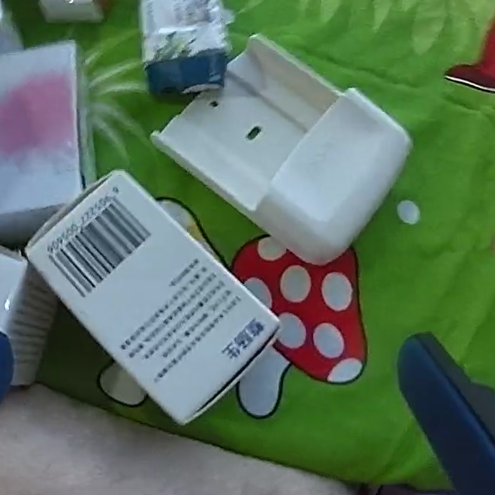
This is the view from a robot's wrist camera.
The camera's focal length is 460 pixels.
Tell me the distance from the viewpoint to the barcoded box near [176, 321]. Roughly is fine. 0.12m from the camera.
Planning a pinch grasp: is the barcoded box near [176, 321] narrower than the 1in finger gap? no
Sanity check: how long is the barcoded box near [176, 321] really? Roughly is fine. My estimate is 0.07m.
